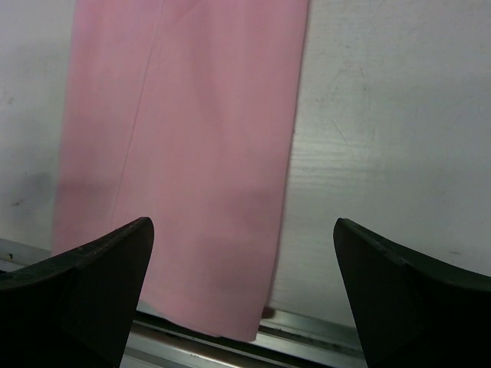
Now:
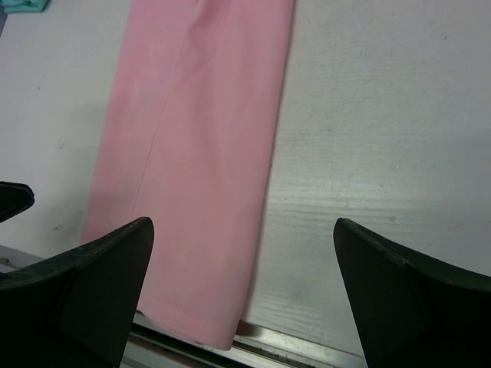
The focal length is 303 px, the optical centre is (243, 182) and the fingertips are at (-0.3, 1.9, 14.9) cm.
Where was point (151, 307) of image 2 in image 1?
[157, 297]
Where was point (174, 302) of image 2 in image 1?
[183, 290]
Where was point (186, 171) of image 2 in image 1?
[187, 139]
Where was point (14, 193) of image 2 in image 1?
out of view
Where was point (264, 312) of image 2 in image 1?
[288, 297]
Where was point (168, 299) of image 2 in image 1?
[175, 287]
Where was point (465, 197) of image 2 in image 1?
out of view
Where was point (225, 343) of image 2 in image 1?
[250, 335]
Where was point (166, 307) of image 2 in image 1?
[174, 296]
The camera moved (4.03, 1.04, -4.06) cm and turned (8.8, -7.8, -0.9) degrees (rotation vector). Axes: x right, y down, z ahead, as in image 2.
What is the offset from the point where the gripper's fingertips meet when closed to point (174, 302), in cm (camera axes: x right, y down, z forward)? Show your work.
Match in image 1: (183, 290)
Lens distortion: small
With the camera's turn undone = (183, 290) rotated by (-8.8, 7.8, 0.9) degrees = (220, 343)
Shift in x = 220 − 174 = 46 px
Pixels from centre = 220 − 243 = -23 px
Depth = (focal length × move right − pixels from centre × move ahead) ÷ shift = (303 × 4.03 − (-23) × (-4.06)) ÷ 46 = (1221.09 − 93.38) ÷ 46 = 1127.71 ÷ 46 = 24.5 cm
Right of the camera = (x − centre x) × depth ÷ focal length = (174 − 243) × 24.5 ÷ 303 = -5.6 cm
Down from the camera = (y − centre y) × depth ÷ focal length = (302 − 182) × 24.5 ÷ 303 = 9.7 cm
From the fingertips = (right, down, depth) − fingertips = (-5.6, 9.7, 24.5) − (-0.3, 1.9, 14.9) = (-5.3, 7.8, 9.6) cm
If I closed now, would that point be between the fingertips? no
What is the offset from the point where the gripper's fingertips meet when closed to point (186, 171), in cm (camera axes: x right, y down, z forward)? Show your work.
Match in image 1: (187, 139)
Lens distortion: small
With the camera's turn undone = (187, 139) rotated by (-8.8, 7.8, 0.9) degrees = (230, 186)
Shift in x = 230 − 186 = 44 px
Pixels from centre = 230 − 243 = -13 px
Depth = (focal length × move right − pixels from centre × move ahead) ÷ shift = (303 × 4.03 − (-13) × (-4.06)) ÷ 44 = (1221.09 − 52.78) ÷ 44 = 1168.31 ÷ 44 = 26.6 cm
Right of the camera = (x − centre x) × depth ÷ focal length = (186 − 243) × 26.6 ÷ 303 = -5.0 cm
Down from the camera = (y − centre y) × depth ÷ focal length = (171 − 182) × 26.6 ÷ 303 = -1.0 cm
From the fingertips = (right, down, depth) − fingertips = (-5.0, -1.0, 26.6) − (-0.3, 1.9, 14.9) = (-4.7, -2.9, 11.7) cm
If I closed now, would that point be between the fingertips? no
